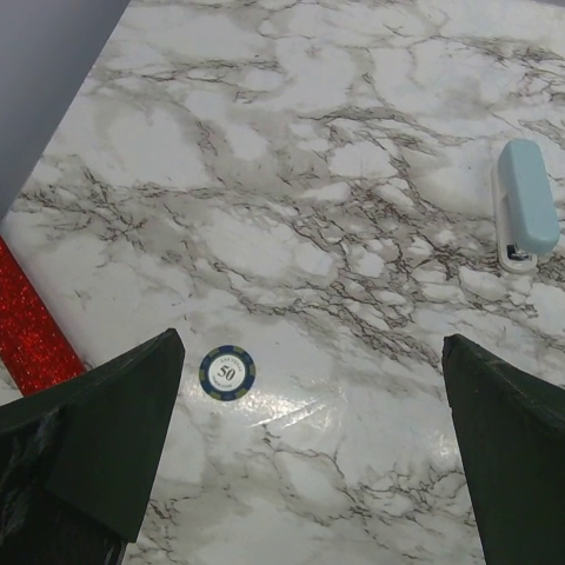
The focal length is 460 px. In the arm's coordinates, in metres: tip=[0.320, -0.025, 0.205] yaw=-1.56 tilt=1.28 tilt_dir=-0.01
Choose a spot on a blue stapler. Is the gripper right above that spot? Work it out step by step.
Blue stapler: at (527, 224)
Going straight down, the gripper lands at: (303, 420)
Gap right in the picture ≈ 0.159 m
Gap up in the picture ≈ 0.131 m
Picture right, in the arm's axes = (cos(yaw), sin(yaw)) = (cos(-1.56), sin(-1.56)) = (0.011, -1.000)
Picture up, in the arm's axes = (-sin(yaw), cos(yaw)) = (1.000, 0.011)
Move = gap right × picture right + gap up × picture up = 0.159 × (0.011, -1.000) + 0.131 × (1.000, 0.011) = (0.133, -0.158) m
New position = tip + move = (0.320, -0.025) + (0.133, -0.158) = (0.453, -0.183) m
Length of the move = √(0.133² + (-0.158)²) = 0.207 m
Lined up (within 0.02 m)? 0.207 ≥ 0.02, so no
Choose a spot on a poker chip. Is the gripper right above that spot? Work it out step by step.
Poker chip: at (226, 370)
Going straight down, the gripper lands at: (303, 420)
Gap right in the picture ≈ -0.056 m
Gap up in the picture ≈ 0.035 m
Picture right, in the arm's axes = (cos(yaw), sin(yaw)) = (cos(-1.56), sin(-1.56)) = (0.011, -1.000)
Picture up, in the arm's axes = (-sin(yaw), cos(yaw)) = (1.000, 0.011)
Move = gap right × picture right + gap up × picture up = -0.056 × (0.011, -1.000) + 0.035 × (1.000, 0.011) = (0.034, 0.056) m
New position = tip + move = (0.320, -0.025) + (0.034, 0.056) = (0.354, 0.031) m
Length of the move = √(0.034² + 0.056²) = 0.066 m
Lined up (within 0.02 m)? 0.066 ≥ 0.02, so no
